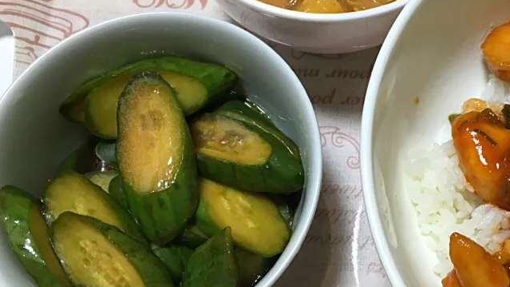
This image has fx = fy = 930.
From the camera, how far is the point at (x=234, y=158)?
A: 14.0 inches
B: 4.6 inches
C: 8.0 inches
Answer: A
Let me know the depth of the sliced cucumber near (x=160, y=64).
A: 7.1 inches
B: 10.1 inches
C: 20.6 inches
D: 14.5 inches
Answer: D
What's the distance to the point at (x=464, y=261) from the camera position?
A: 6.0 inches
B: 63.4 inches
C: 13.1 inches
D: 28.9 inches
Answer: C
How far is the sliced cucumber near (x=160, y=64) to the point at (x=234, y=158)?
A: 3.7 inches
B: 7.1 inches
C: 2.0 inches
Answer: C
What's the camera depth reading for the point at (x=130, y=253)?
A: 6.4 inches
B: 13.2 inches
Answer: B
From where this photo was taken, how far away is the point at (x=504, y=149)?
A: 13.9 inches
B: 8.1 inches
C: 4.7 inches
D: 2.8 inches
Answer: A
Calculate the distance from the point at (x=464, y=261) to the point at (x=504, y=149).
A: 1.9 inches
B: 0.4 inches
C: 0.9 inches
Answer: A
